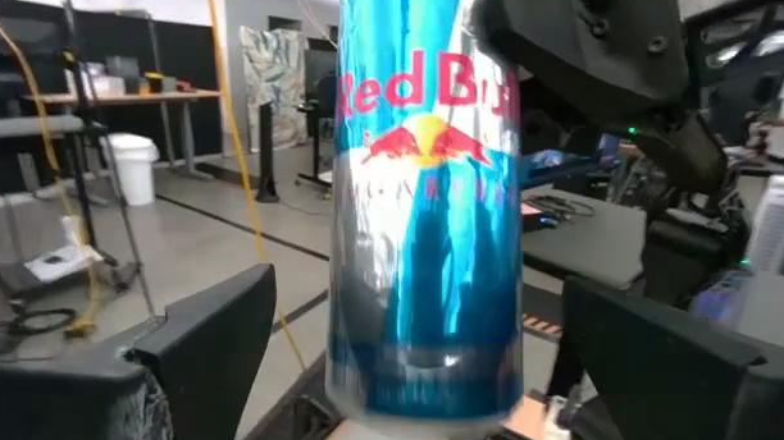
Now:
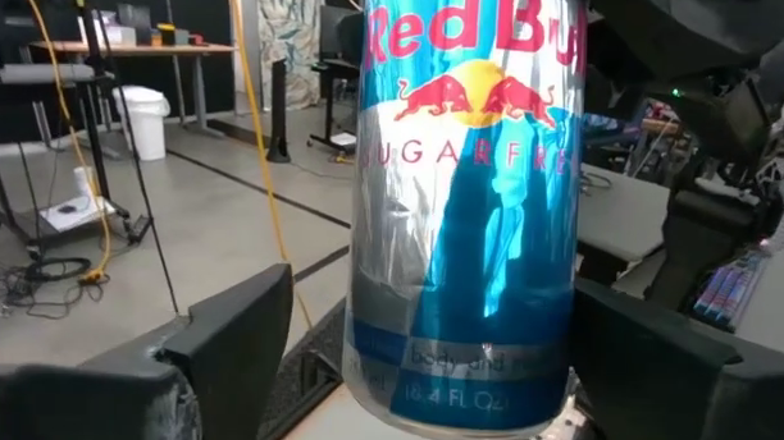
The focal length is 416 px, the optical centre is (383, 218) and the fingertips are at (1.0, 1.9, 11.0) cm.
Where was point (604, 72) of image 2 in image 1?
[550, 116]
